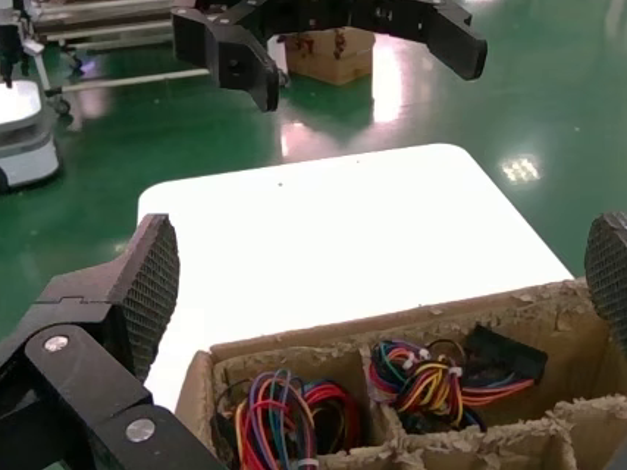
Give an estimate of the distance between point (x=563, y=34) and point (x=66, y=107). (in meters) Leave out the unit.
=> 2.6
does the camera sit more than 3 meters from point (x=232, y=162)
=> no
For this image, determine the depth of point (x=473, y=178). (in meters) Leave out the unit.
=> 1.1
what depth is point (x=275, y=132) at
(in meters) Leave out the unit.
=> 2.7
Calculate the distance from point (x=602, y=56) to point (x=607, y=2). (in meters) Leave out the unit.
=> 0.9
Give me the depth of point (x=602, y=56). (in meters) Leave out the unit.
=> 3.2
